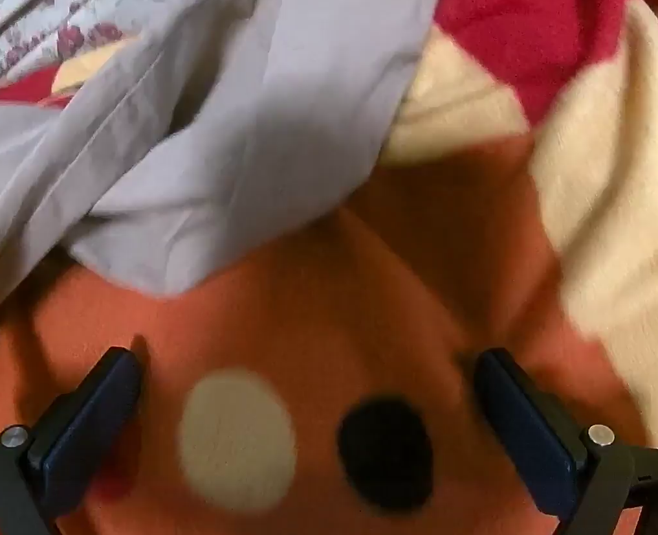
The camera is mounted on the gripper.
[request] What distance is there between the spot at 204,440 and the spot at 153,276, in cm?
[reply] 5.1 cm.
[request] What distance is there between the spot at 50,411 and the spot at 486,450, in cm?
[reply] 11.3 cm.
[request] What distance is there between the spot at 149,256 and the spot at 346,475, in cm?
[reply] 8.4 cm.
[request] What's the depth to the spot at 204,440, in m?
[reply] 0.099 m.
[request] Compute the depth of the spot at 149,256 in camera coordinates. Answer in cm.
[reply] 11.1 cm.
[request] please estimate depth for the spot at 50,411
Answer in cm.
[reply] 7.2 cm.
